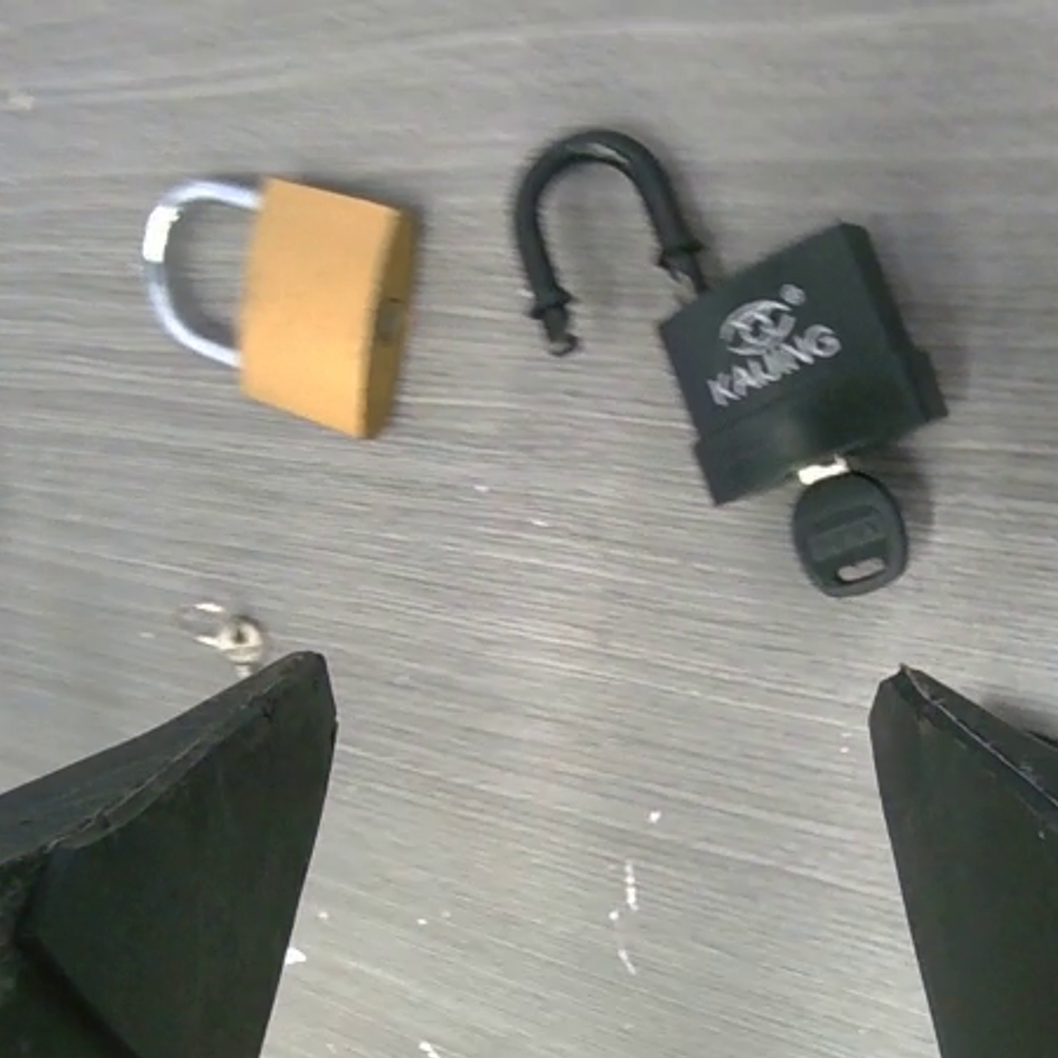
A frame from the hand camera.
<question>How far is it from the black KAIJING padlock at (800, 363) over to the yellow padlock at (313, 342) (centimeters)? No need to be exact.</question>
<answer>15 cm</answer>
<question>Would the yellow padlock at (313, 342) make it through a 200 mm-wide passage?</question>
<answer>yes</answer>
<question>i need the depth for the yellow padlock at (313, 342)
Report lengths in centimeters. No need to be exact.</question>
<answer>30 cm</answer>
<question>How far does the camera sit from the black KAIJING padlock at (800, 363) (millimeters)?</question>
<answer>225 mm</answer>
